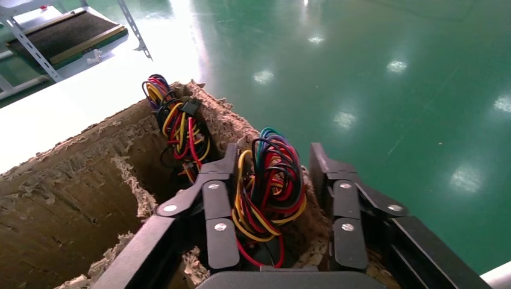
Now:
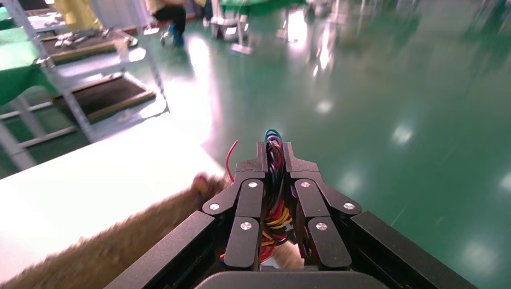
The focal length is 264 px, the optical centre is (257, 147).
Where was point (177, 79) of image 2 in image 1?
[152, 14]
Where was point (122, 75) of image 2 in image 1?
[85, 10]
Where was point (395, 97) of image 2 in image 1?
[393, 25]
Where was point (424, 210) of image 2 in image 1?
[418, 142]
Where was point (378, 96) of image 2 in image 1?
[374, 25]
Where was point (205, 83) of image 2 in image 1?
[185, 16]
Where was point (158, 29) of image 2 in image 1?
out of view
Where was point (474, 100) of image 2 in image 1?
[477, 24]
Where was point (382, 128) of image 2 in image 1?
[378, 60]
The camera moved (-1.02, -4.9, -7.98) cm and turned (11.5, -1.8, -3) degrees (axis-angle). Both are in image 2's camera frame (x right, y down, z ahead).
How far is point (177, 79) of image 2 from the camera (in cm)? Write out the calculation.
Same point in image 1: (152, 14)
Lens distortion: small
Corrected for the turn = (152, 14) rotated by (-11.5, 1.8, 3) degrees = (174, 72)
Parallax in y = 72 - 79 = -7 px, too small to triangulate
Depth: about 319.5 cm
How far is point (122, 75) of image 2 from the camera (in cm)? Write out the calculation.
Same point in image 1: (85, 10)
Lens distortion: small
Corrected for the turn = (85, 10) rotated by (-11.5, 1.8, 3) degrees = (115, 66)
Parallax in y = 66 - 75 = -9 px, too small to triangulate
Depth: about 197.6 cm
